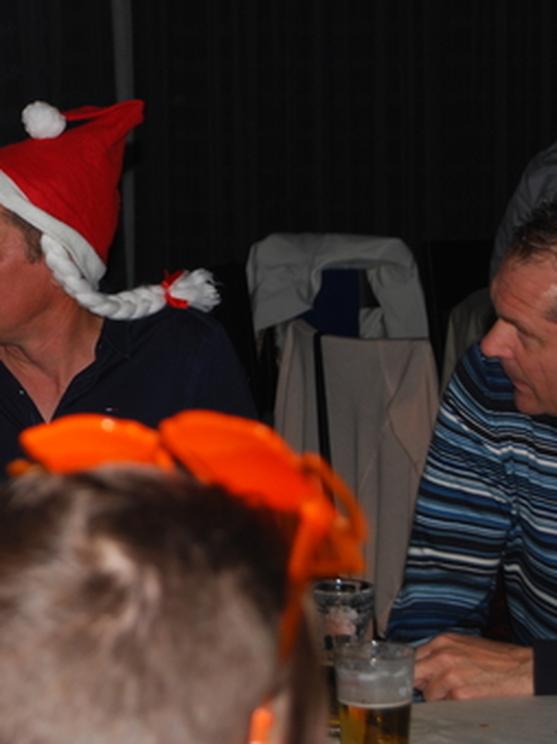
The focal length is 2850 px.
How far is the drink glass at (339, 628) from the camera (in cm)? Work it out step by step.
Opposite edges: (317, 580), (338, 728)
Real span: about 15.5 cm
Span in the image = sqrt((338 - 317)^2 + (728 - 580)^2) = 149 px
Depth = focal length * real span / span in the image = 2850 * 15.5 / 149 = 296.5 cm
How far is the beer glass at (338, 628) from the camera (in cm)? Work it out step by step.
Opposite edges: (317, 581), (338, 729)
Real span: about 15.5 cm
Span in the image = sqrt((338 - 317)^2 + (729 - 581)^2) = 149 px
Depth = focal length * real span / span in the image = 2850 * 15.5 / 149 = 296.5 cm
